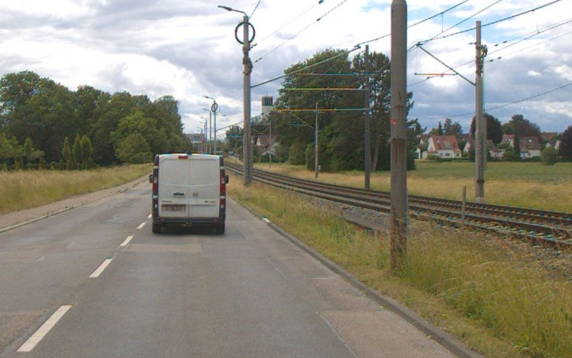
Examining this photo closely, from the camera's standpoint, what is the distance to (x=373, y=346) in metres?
8.75

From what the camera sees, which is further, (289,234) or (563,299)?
(289,234)

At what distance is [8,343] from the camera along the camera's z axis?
27.8 feet

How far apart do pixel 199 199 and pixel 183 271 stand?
795 cm

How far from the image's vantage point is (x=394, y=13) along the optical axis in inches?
516

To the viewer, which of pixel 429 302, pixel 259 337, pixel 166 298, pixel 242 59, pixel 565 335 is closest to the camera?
pixel 565 335

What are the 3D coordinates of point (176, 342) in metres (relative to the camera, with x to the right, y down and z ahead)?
(-1.00, 1.43, 8.76)

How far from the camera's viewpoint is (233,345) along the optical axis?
8665mm

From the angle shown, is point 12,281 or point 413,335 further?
point 12,281

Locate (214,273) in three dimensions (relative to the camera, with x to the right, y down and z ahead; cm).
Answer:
(-111, 139, 1486)

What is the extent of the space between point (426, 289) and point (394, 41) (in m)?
3.35

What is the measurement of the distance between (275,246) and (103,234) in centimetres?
572

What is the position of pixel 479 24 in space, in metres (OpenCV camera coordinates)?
(9.47, -7.20, 48.03)

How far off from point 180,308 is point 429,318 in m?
2.88

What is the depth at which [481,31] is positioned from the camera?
48.2 metres

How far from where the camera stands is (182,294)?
12250 millimetres

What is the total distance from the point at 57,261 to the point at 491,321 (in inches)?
380

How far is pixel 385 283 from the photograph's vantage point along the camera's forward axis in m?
12.3

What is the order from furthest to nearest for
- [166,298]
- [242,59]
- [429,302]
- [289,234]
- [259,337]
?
[242,59], [289,234], [166,298], [429,302], [259,337]

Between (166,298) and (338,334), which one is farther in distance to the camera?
(166,298)

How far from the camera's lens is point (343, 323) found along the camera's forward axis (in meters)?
10.1

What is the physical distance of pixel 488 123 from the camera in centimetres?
4775

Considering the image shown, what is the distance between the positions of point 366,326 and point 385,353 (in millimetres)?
1356
